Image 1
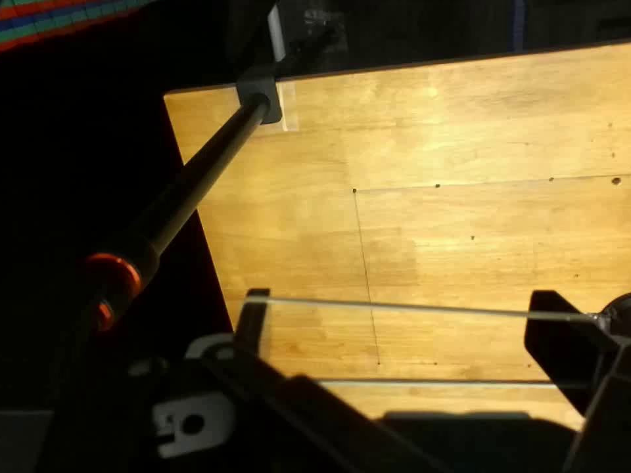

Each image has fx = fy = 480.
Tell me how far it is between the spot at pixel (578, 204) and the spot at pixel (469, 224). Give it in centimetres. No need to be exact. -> The real-world distance between the spot at pixel (578, 204) and the spot at pixel (469, 224) is approximately 13 centimeters.
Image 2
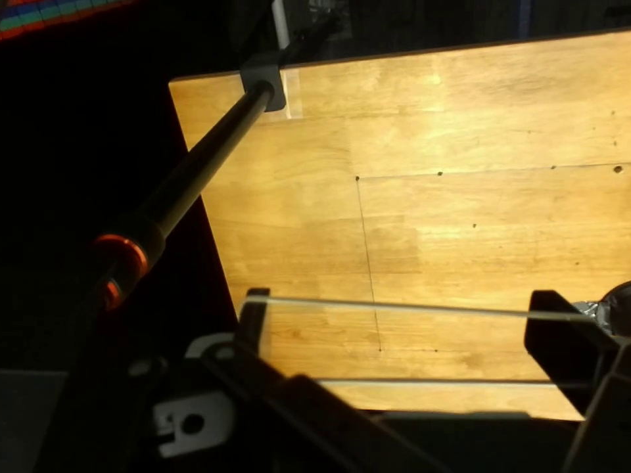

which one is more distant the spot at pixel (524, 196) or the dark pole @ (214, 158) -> Depth comparison of the spot at pixel (524, 196) and the dark pole @ (214, 158): the farther is the spot at pixel (524, 196).
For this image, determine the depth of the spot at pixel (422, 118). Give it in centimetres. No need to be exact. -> Relative to the camera, the spot at pixel (422, 118) sits at a depth of 58 centimeters.
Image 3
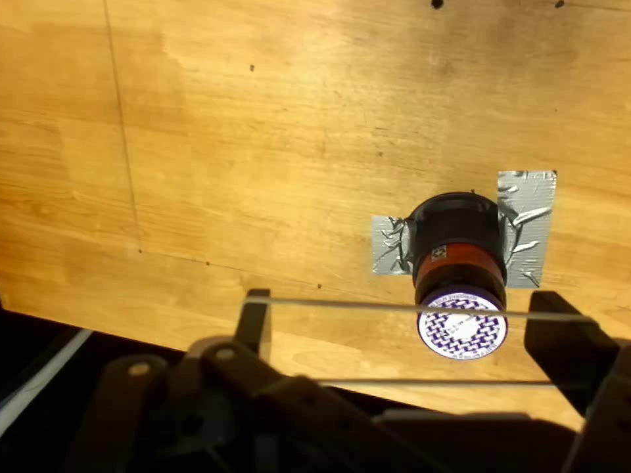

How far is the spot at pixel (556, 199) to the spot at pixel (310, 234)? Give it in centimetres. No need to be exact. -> The Euclidean distance from the spot at pixel (556, 199) to the spot at pixel (310, 234) measures 24 centimeters.
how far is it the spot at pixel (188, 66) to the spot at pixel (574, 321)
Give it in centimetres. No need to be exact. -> Straight-line distance, the spot at pixel (188, 66) to the spot at pixel (574, 321): 42 centimeters.
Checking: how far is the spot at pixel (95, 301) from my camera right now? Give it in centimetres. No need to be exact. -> From the look of it, the spot at pixel (95, 301) is 64 centimeters from the camera.
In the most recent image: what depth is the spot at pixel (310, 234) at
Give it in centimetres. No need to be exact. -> The spot at pixel (310, 234) lies at roughly 51 centimeters from the camera.
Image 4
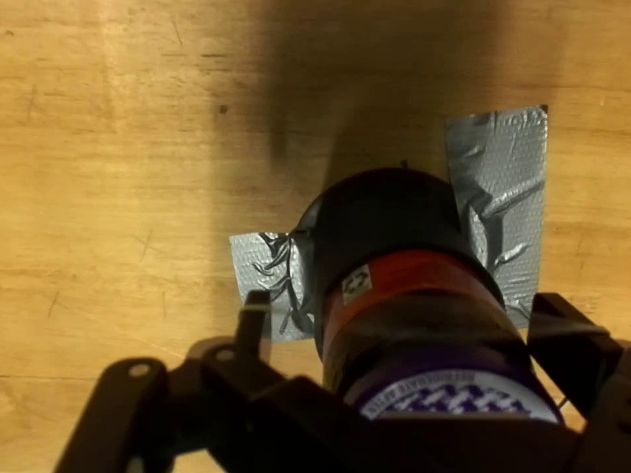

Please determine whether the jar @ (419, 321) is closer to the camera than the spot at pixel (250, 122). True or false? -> True.
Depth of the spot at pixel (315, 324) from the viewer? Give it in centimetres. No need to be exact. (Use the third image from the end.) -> In camera coordinates, the spot at pixel (315, 324) has a depth of 78 centimeters.
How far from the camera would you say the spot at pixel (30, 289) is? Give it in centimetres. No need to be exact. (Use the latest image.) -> The camera sees the spot at pixel (30, 289) at a depth of 27 centimeters.
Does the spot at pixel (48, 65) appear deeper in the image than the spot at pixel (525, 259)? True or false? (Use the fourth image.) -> False.
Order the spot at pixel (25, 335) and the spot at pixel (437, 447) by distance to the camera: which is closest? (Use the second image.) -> The nearer to the camera, of the spot at pixel (25, 335) and the spot at pixel (437, 447), is the spot at pixel (437, 447).
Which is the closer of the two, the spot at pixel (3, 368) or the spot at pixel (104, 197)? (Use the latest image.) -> For the spot at pixel (3, 368) versus the spot at pixel (104, 197), closer to the camera is the spot at pixel (104, 197).
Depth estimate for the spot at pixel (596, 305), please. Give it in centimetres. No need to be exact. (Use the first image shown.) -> The camera sees the spot at pixel (596, 305) at a depth of 65 centimeters.
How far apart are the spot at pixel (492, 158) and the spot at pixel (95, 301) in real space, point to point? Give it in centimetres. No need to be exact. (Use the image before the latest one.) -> Measured in 3D, the distance from the spot at pixel (492, 158) to the spot at pixel (95, 301) is 52 centimeters.
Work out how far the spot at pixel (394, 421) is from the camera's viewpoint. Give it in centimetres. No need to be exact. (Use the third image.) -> The distance from the camera to the spot at pixel (394, 421) is 10 centimeters.
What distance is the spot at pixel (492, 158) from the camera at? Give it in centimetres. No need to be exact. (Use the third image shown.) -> The camera sees the spot at pixel (492, 158) at a depth of 43 centimeters.
